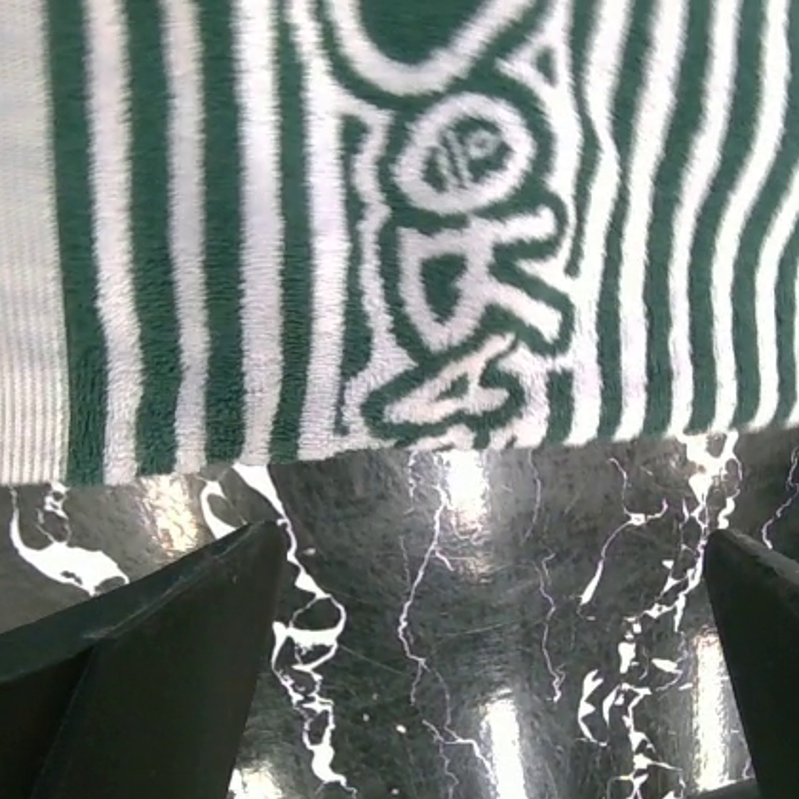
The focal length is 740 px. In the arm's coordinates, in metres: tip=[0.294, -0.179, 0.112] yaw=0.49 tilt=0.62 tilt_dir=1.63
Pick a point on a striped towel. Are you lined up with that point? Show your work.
Striped towel: pixel (278, 225)
Where the gripper would land if lowered straight down: (408, 422)
Gap right in the image ≈ -0.036 m
Gap up in the image ≈ 0.062 m
Image right, in the arm's axes = (cos(yaw), sin(yaw)) = (cos(0.49), sin(0.49)) = (0.882, 0.471)
Image up, in the arm's axes = (-sin(yaw), cos(yaw)) = (-0.471, 0.882)
Move = gap right · image right + gap up · image up = -0.036 · (0.882, 0.471) + 0.062 · (-0.471, 0.882) = (-0.061, 0.038) m
Goal = tip + move = (0.294, -0.179) + (-0.061, 0.038) = (0.233, -0.141) m
Distance to move = √((-0.061)² + 0.038²) = 0.072 m
Lined up (within 0.02 m)? 0.072 ≥ 0.02, so no
